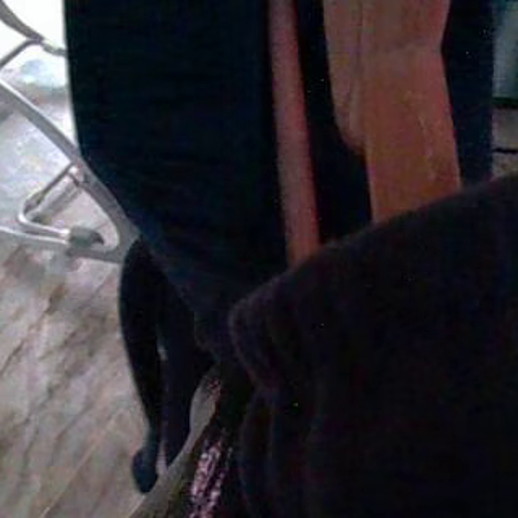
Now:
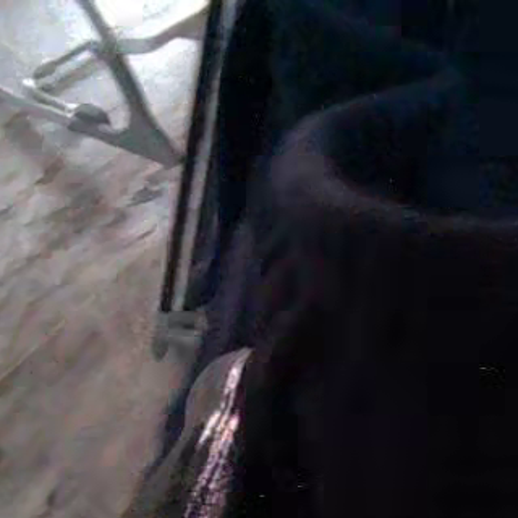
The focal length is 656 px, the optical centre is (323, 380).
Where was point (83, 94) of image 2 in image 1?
[73, 216]
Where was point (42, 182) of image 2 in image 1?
[49, 311]
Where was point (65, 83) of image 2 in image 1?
[55, 208]
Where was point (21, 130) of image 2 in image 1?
[22, 264]
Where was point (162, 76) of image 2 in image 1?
hidden
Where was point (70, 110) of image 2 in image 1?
[64, 236]
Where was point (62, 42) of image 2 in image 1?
[45, 170]
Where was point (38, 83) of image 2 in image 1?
[30, 215]
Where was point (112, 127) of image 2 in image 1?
[104, 244]
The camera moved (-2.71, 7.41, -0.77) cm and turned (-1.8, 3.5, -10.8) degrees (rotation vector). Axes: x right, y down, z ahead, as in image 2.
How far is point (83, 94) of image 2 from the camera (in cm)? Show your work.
Same point in image 1: (73, 216)
Lens distortion: small
Without the rotation = (73, 216) rotated by (1.8, -3.5, 10.8) degrees = (62, 140)
Parallax in y = 140 - 94 = 46 px
Pixels from centre = 140 - 380 = -240 px
Depth = (focal length * move down - pixels from centre * move ahead) / parallax = (656 * 7.41 - (-240) * (-0.77)) / 46 = (4860.96 - 184.8) / 46 = 4676.16 / 46 = 101.7 cm
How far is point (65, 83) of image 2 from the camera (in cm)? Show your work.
Same point in image 1: (55, 208)
Lens distortion: small
Without the rotation = (55, 208) rotated by (1.8, -3.5, 10.8) degrees = (45, 128)
Parallax in y = 128 - 83 = 45 px
Pixels from centre = 128 - 380 = -252 px
Depth = (focal length * move down - pixels from centre * move ahead) / parallax = (656 * 7.41 - (-252) * (-0.77)) / 45 = (4860.96 - 194.04) / 45 = 4666.92 / 45 = 103.7 cm
